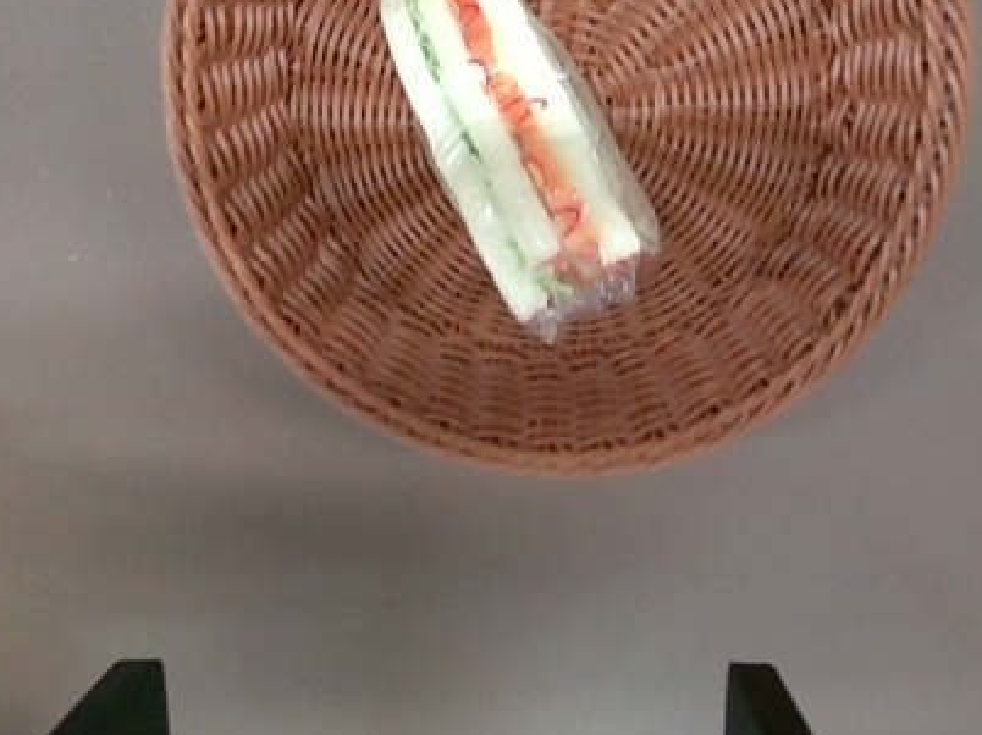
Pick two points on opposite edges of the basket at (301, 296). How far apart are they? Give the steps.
Real size ≈ 28.9 cm
Edge pixels: (167, 123), (963, 123)
Size in the image = 963 - 167 = 796 px
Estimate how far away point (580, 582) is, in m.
0.494
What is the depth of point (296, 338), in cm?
38.4
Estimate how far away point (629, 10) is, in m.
0.367
